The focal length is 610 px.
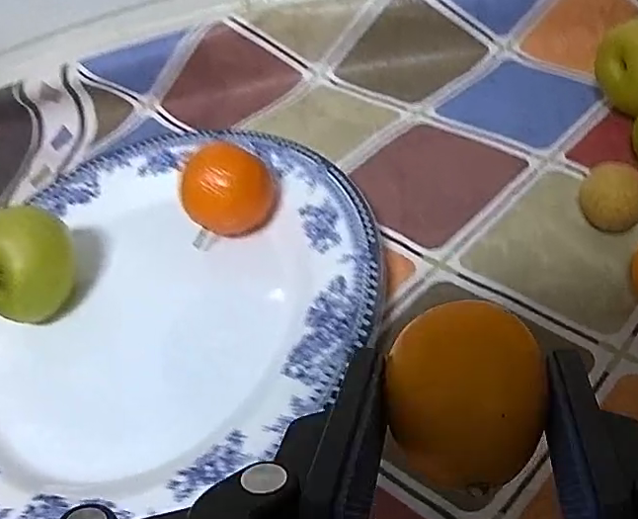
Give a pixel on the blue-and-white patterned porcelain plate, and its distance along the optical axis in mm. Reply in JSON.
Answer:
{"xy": [332, 330], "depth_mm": 203}

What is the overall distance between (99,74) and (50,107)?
0.159 feet

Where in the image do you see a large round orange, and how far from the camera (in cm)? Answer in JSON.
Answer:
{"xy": [465, 389], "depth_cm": 9.7}

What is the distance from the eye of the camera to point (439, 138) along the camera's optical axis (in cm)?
28.2

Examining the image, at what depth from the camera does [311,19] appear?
329 mm

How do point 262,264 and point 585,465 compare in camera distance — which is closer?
point 585,465

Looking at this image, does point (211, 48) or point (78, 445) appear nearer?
point (78, 445)

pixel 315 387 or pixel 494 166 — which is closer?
pixel 315 387

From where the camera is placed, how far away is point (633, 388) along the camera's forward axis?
17.0 cm

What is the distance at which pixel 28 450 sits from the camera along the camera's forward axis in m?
0.20

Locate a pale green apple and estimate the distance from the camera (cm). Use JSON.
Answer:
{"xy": [22, 263], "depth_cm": 22.9}

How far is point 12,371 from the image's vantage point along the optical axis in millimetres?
235

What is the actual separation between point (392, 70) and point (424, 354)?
10.17 inches

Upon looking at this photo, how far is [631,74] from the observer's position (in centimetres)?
23.9

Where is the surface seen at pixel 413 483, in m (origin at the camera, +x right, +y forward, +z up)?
(0.025, 0.169, -0.066)

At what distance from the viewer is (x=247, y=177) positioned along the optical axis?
0.797 ft

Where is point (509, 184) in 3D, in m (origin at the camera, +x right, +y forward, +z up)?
(0.081, 0.249, 0.032)

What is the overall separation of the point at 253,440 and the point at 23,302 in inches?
4.72

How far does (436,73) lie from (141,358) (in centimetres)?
21.7

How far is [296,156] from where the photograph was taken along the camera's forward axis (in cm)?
27.5

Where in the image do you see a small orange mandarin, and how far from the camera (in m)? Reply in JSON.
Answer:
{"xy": [227, 188], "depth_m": 0.240}
